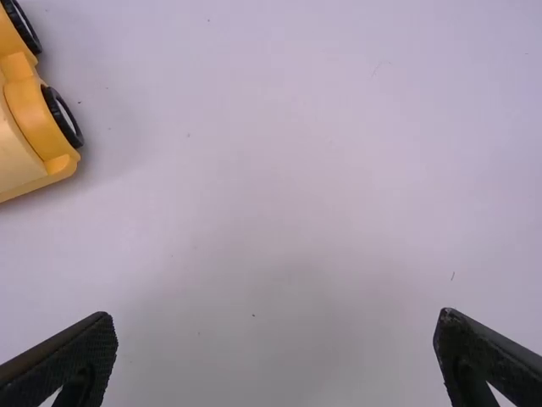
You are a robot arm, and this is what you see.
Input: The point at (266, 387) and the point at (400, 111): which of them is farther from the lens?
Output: The point at (400, 111).
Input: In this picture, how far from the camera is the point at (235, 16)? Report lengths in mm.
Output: 181 millimeters.
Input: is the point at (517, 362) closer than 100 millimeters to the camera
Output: Yes.
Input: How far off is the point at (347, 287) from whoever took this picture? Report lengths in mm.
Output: 170 millimeters.
